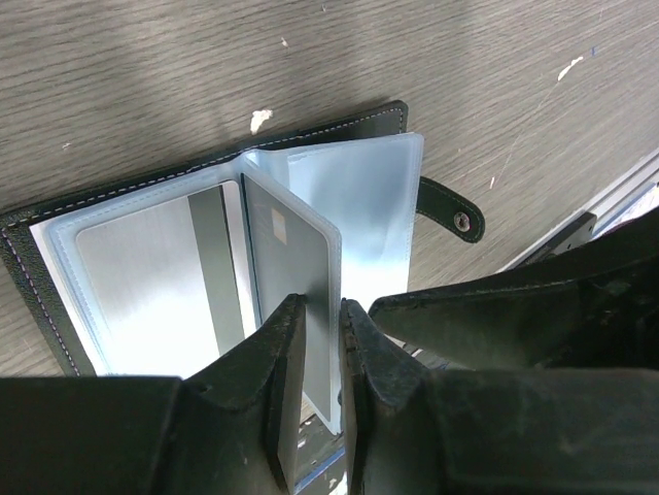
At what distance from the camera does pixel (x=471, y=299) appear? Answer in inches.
about 6.1 inches
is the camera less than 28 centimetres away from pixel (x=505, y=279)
yes
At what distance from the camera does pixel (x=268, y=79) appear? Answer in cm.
about 15.5 centimetres
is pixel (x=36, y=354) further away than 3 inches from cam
yes
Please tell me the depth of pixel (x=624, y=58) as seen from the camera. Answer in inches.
about 13.1 inches
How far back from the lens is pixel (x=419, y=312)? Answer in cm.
about 16.4 centimetres
